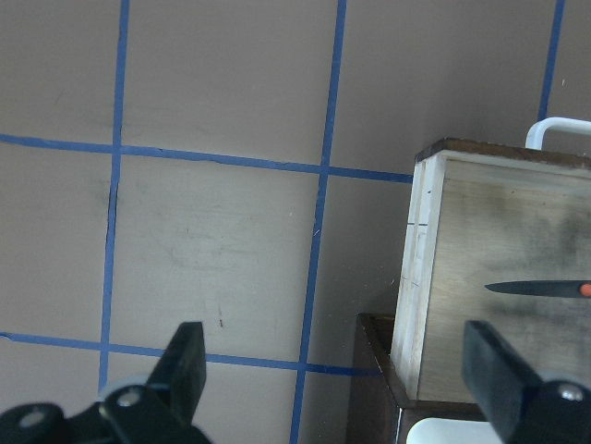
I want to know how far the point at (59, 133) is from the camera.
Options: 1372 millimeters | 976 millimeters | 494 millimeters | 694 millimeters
494 millimeters

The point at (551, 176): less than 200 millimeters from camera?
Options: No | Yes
No

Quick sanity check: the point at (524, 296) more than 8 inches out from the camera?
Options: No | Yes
Yes

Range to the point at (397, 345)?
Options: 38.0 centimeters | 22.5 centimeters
38.0 centimeters

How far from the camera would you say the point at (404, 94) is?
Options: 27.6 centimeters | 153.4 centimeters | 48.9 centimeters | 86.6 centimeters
48.9 centimeters

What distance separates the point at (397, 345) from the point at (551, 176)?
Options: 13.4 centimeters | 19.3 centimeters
19.3 centimeters

